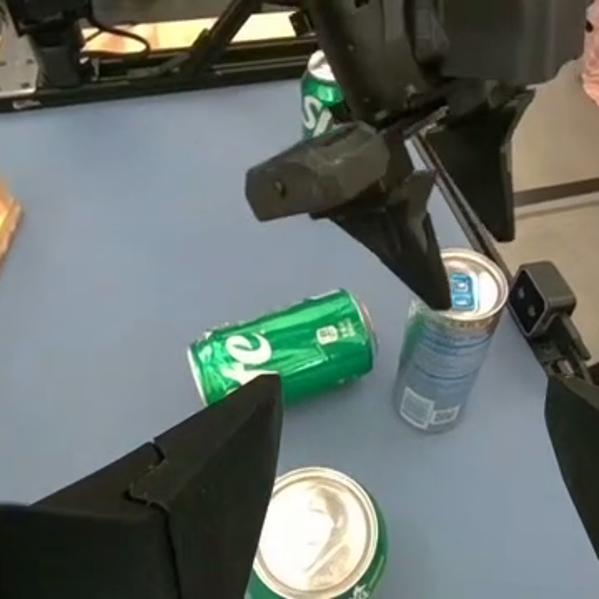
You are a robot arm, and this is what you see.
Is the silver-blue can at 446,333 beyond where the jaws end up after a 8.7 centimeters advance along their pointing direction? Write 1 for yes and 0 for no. 1
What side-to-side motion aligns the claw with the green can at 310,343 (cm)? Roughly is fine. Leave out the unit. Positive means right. -5
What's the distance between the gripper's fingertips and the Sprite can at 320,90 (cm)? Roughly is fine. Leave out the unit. 40
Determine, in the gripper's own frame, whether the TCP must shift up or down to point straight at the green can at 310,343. down
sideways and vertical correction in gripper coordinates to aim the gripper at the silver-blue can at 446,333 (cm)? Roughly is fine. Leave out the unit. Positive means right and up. 4, -6
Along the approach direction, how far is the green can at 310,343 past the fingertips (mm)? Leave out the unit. 234
